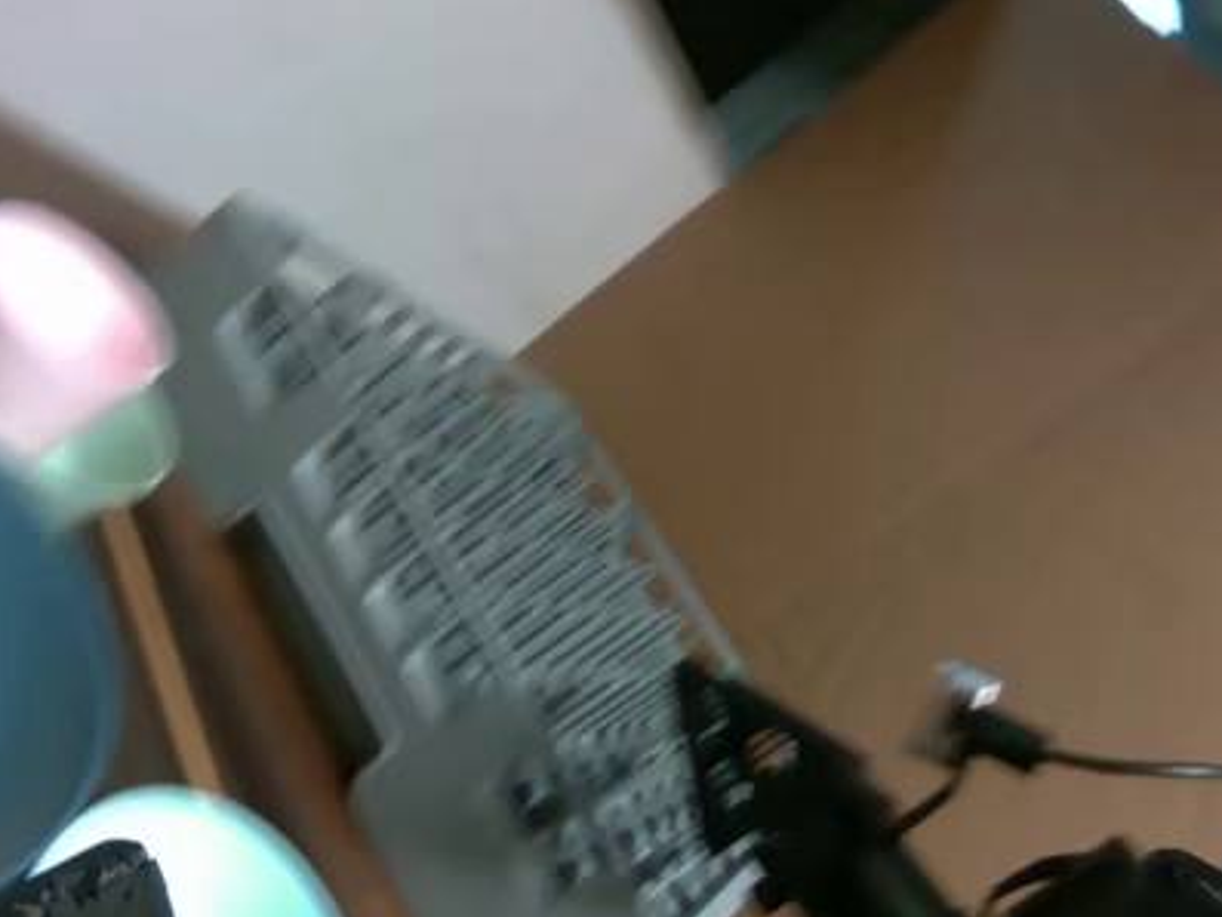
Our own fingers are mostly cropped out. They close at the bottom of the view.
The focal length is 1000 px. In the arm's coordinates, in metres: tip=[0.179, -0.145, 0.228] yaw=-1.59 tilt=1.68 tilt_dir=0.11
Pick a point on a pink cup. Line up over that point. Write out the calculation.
Pink cup: at (38, 333)
Going straight down, the gripper lands: below the picture
Gap right in the picture ≈ -0.152 m
Gap up in the picture ≈ 0.261 m
Picture right, in the arm's axes = (cos(yaw), sin(yaw)) = (cos(-1.59), sin(-1.59)) = (-0.019, -1.000)
Picture up, in the arm's axes = (-sin(yaw), cos(yaw)) = (1.000, -0.019)
Move = gap right × picture right + gap up × picture up = -0.152 × (-0.019, -1.000) + 0.261 × (1.000, -0.019) = (0.264, 0.147) m
Target = tip + move = (0.179, -0.145) + (0.264, 0.147) = (0.443, 0.002) m
Length of the move = √(0.264² + 0.147²) = 0.302 m
Lined up before moving (within 0.02 m)? 0.302 ≥ 0.02, so no
